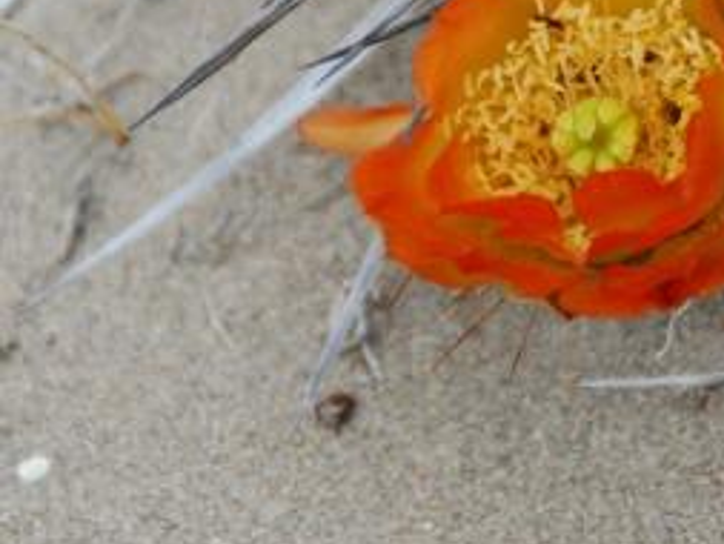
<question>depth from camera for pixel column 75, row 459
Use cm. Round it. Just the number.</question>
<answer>32</answer>
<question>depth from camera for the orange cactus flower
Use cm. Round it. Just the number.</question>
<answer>28</answer>
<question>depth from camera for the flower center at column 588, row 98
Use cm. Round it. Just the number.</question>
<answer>28</answer>
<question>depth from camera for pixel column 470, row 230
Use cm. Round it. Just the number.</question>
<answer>27</answer>
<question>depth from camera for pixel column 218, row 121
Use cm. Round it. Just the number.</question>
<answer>35</answer>
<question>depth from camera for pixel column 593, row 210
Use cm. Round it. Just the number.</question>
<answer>26</answer>
